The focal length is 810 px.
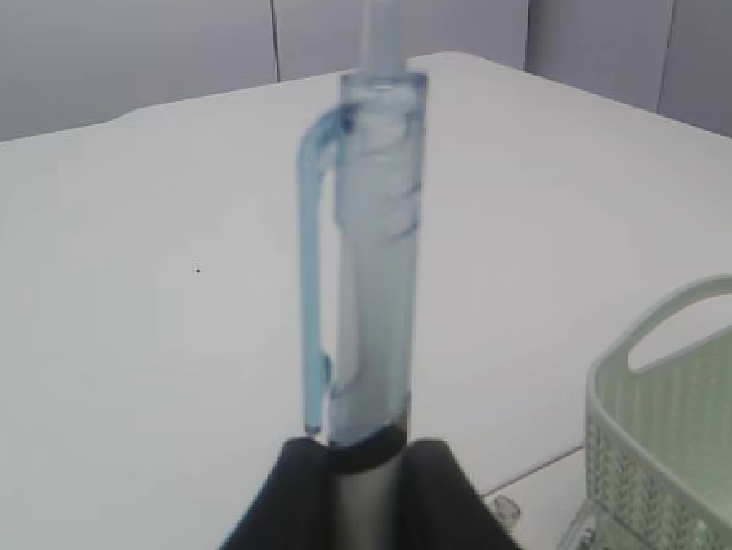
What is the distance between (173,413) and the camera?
39.4 cm

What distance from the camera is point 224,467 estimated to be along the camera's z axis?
0.361 m

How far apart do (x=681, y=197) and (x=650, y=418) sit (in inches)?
13.83

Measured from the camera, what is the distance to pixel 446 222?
0.577m

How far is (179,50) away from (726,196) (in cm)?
60.6

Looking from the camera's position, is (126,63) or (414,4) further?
(414,4)

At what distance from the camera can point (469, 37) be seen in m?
1.105

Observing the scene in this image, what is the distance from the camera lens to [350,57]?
103.3 cm

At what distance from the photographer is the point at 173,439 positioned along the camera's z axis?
377mm

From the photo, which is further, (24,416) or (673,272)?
(673,272)

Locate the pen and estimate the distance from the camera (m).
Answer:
(375,247), 0.097 m

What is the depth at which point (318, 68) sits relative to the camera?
1.019 m

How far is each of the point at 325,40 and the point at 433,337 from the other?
64.7cm

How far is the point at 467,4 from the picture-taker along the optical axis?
1082 mm

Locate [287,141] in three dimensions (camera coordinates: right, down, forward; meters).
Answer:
(-0.070, -0.118, 0.721)

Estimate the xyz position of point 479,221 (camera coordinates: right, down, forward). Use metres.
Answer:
(0.080, -0.038, 0.579)

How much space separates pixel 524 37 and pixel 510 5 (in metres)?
0.053

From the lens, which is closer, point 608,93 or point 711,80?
point 711,80
